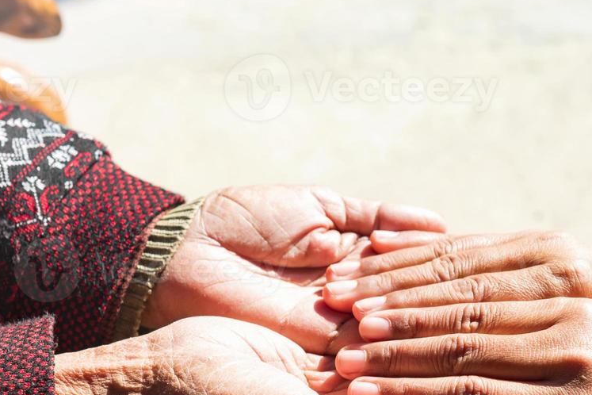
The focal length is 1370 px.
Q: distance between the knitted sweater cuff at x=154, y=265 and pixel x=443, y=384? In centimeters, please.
16.3 cm
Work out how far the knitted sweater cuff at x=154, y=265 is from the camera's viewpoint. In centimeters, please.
66.5 cm
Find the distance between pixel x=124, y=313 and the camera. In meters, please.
0.663 m
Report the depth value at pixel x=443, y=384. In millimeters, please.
586 mm
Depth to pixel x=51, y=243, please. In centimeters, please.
64.5 cm
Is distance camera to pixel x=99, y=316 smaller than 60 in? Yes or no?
yes
